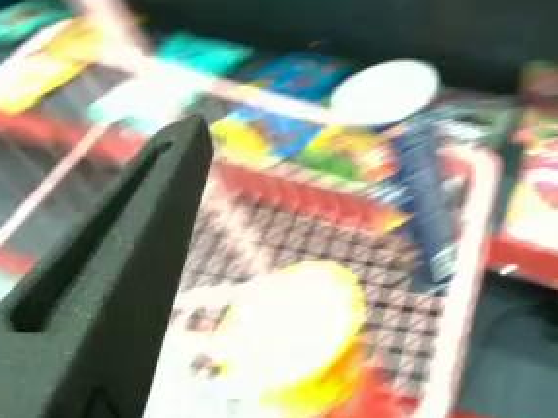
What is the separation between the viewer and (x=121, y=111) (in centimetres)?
95.1

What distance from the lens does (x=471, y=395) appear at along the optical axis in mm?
1013

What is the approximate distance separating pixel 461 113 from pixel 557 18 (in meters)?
0.185

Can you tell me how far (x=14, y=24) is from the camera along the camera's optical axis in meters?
1.167

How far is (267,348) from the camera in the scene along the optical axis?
13.36 inches

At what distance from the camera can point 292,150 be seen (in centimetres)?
84.8

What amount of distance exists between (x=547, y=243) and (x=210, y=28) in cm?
69.7

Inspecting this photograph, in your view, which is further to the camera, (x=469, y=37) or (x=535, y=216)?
(x=469, y=37)

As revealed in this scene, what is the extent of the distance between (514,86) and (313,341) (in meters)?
0.707

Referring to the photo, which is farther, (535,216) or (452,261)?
(535,216)

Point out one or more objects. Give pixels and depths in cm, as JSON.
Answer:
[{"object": "blue can", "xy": [415, 177], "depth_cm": 47.3}, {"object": "yellow-lidded can", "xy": [298, 352], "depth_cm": 33.1}]

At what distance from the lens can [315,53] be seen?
101.8 centimetres

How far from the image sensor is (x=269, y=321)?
0.348 m

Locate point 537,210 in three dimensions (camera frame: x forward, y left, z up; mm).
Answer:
(718, -309, -5)

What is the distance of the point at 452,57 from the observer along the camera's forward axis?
921mm

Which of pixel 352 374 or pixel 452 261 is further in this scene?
pixel 452 261

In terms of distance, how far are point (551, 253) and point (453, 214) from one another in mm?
258

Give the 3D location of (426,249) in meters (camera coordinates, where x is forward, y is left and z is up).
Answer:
(0.525, -0.125, -0.035)
